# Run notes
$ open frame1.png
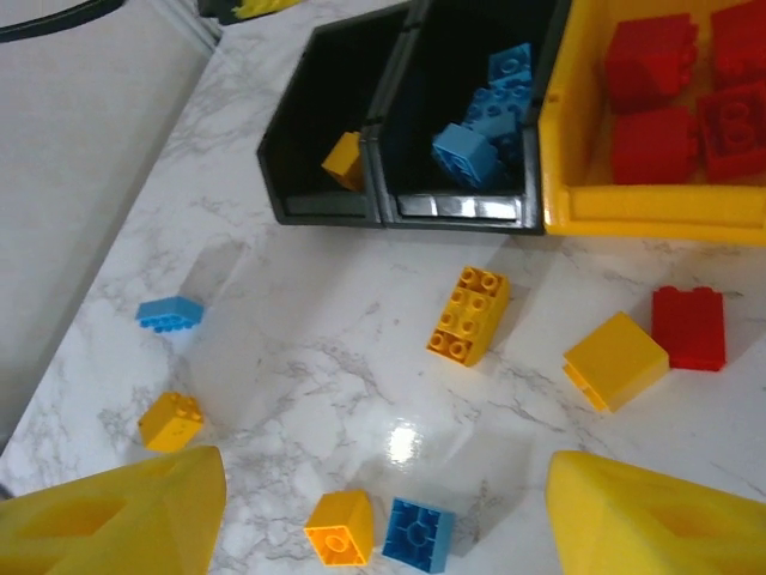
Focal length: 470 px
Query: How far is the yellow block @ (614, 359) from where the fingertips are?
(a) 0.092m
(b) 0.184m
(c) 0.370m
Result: (b)
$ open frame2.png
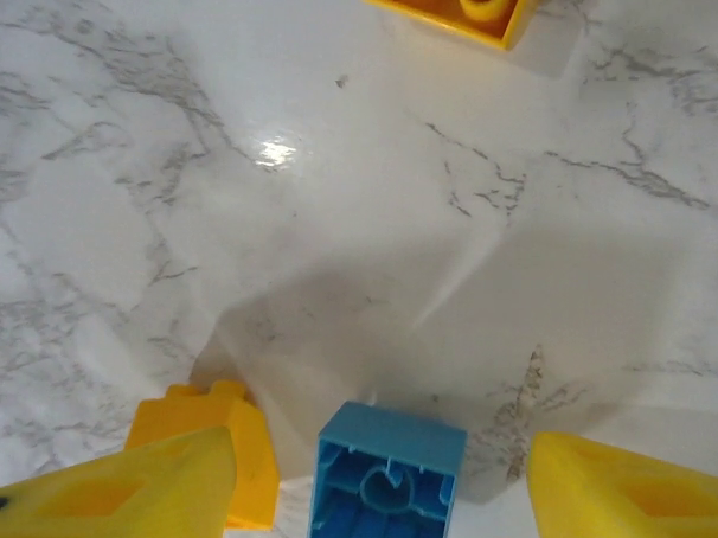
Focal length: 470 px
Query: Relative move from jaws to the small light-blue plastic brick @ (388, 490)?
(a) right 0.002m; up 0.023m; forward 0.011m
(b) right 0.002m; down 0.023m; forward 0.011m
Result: (b)
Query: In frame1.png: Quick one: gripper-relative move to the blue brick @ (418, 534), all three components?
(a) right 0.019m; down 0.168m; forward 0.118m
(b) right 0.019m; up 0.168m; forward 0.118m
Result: (a)
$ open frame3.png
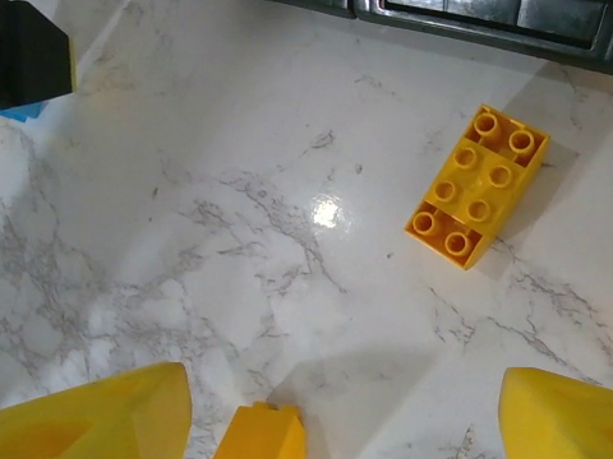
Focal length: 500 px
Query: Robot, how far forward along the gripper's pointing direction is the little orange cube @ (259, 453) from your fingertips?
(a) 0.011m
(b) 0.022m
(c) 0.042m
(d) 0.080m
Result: (d)
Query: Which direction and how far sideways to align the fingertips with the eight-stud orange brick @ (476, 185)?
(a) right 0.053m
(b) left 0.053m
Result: (a)
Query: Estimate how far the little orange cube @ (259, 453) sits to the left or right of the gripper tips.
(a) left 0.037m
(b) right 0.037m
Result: (a)
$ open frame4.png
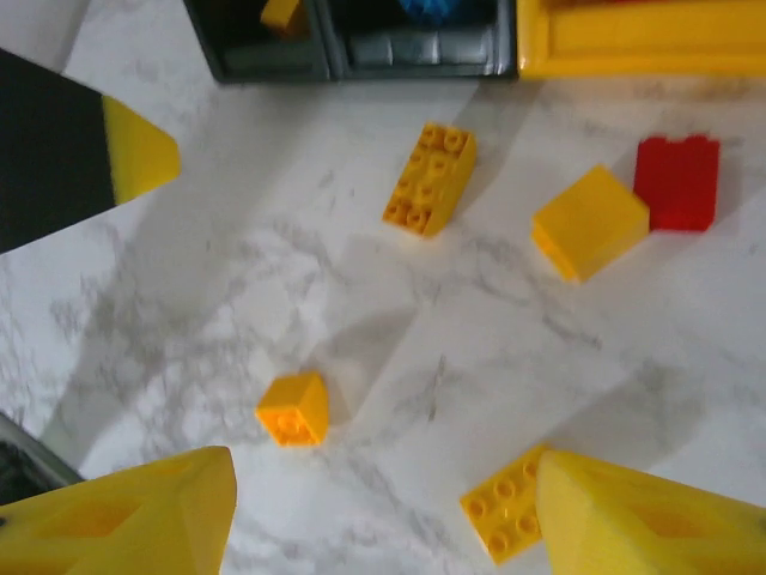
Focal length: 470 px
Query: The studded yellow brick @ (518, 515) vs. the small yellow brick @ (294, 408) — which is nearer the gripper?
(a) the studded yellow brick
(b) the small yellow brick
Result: (a)
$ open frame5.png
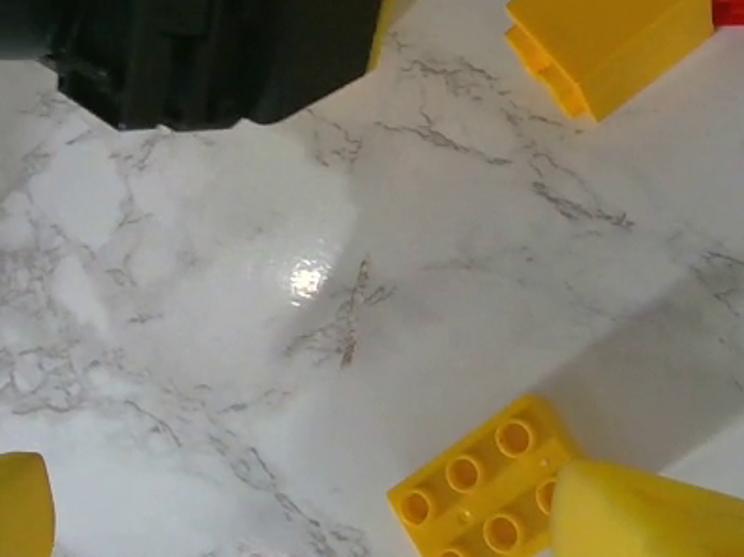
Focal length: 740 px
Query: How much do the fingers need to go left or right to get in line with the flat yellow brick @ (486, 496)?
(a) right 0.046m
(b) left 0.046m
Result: (a)
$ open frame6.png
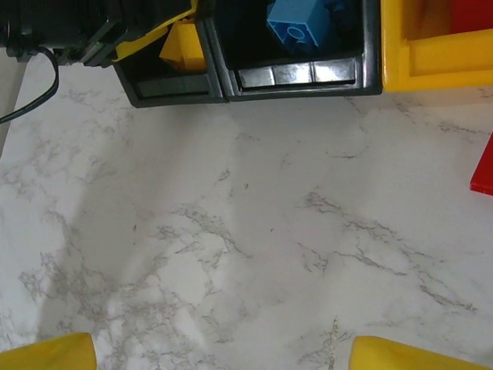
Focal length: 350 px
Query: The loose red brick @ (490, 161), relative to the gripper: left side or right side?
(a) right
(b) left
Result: (a)
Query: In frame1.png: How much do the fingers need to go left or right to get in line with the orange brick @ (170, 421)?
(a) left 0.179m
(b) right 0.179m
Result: (a)
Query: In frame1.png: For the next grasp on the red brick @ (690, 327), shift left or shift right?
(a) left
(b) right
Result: (b)
